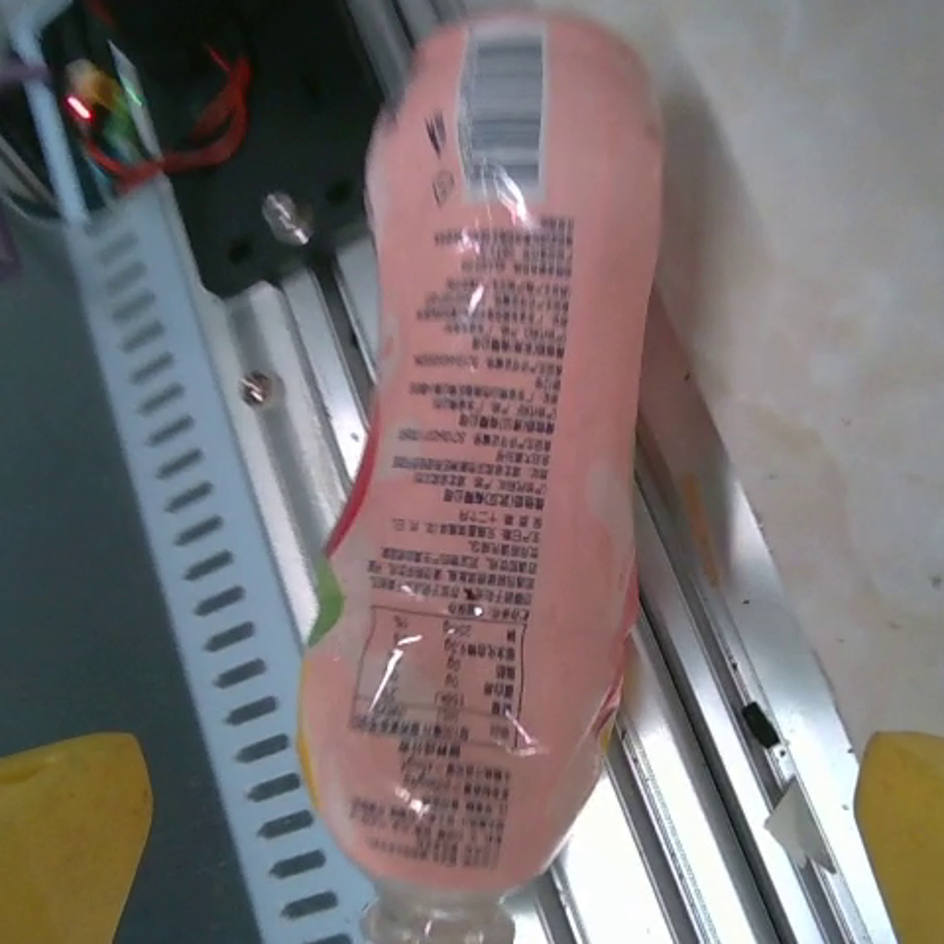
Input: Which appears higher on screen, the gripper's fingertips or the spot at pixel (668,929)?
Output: the gripper's fingertips
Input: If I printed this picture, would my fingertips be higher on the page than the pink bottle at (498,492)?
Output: no
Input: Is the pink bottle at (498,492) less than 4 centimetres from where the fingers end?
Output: no
